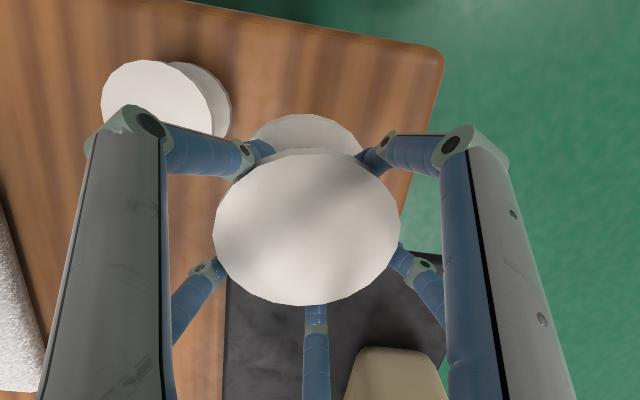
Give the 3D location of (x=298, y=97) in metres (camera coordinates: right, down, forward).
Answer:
(-0.022, -0.106, 0.304)

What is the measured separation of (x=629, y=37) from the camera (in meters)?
0.974

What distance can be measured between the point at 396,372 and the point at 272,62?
38.1cm

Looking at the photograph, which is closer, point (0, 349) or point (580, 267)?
point (0, 349)

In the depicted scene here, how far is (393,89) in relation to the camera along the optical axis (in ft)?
0.993

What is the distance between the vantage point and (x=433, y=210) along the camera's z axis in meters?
1.221

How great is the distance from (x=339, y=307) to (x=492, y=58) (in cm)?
103.3

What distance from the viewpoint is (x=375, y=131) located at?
32.0 centimetres

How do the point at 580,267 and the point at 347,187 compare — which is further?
the point at 580,267

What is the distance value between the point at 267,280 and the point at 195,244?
0.847 feet

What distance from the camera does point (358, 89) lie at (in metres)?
0.302

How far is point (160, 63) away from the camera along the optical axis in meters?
0.228

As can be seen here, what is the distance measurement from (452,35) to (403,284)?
938 millimetres

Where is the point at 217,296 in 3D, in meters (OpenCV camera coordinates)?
(-0.142, 0.134, 0.408)

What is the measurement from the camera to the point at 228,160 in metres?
0.104

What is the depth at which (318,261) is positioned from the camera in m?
0.149

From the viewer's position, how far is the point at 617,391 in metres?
1.720

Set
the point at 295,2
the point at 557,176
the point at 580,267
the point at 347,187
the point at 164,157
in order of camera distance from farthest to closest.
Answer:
the point at 580,267, the point at 557,176, the point at 295,2, the point at 347,187, the point at 164,157

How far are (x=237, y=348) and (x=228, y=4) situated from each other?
3.211 ft

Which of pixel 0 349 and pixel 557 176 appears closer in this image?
pixel 0 349

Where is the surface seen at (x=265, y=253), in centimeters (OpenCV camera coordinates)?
(-2.7, 2.6, 14.3)

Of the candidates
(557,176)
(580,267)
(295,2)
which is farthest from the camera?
(580,267)

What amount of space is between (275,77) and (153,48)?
119 mm
